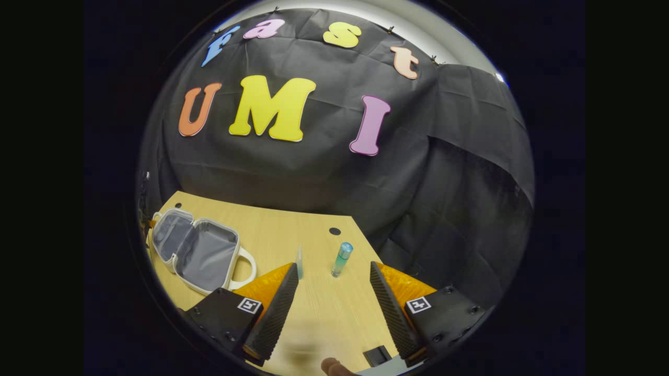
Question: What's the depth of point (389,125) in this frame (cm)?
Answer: 71.7 cm

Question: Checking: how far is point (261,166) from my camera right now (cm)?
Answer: 69.5 cm

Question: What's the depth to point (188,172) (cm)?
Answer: 60.6 cm

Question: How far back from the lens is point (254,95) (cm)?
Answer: 52.7 cm

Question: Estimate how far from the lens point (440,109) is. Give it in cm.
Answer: 72.8 cm

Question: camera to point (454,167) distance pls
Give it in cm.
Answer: 73.9 cm

